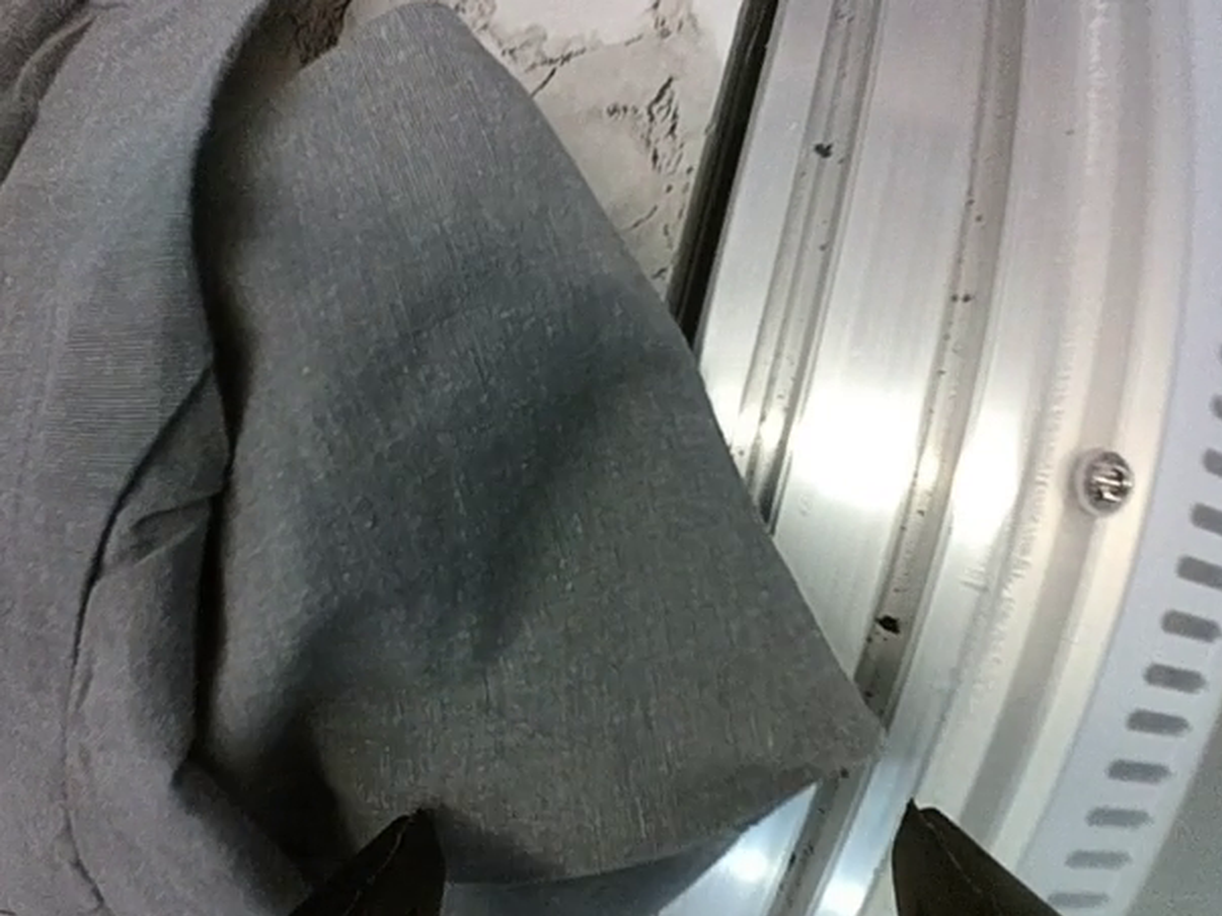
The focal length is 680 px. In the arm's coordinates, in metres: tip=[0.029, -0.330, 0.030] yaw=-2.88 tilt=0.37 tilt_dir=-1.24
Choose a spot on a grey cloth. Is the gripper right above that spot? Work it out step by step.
Grey cloth: pixel (379, 531)
Where the gripper would land: (668, 843)
Gap right in the image: about -0.042 m
Gap up in the image: about 0.049 m
Image right, in the arm's axes = (cos(yaw), sin(yaw)) = (cos(-2.88), sin(-2.88)) = (-0.966, -0.259)
Image up, in the arm's axes = (-sin(yaw), cos(yaw)) = (0.259, -0.966)
Move = gap right * image right + gap up * image up = -0.042 * (-0.966, -0.259) + 0.049 * (0.259, -0.966) = (0.053, -0.036) m
Goal = tip + move = (0.029, -0.330) + (0.053, -0.036) = (0.082, -0.366) m
Length of the move = sqrt(0.053^2 + (-0.036)^2) = 0.064 m
Lined up (within 0.02 m)? 0.064 >= 0.02, so no
